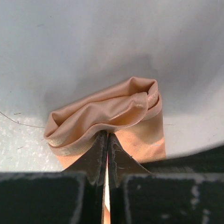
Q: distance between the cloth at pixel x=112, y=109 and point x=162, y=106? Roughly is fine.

7 cm

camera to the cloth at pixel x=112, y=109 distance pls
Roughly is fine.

13 cm

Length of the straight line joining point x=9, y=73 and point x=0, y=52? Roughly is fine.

1 cm

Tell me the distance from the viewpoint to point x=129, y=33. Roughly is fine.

12 cm

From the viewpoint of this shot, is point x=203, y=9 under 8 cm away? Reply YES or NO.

NO

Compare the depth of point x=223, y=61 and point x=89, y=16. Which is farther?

point x=223, y=61

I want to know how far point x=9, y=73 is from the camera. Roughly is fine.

10 cm

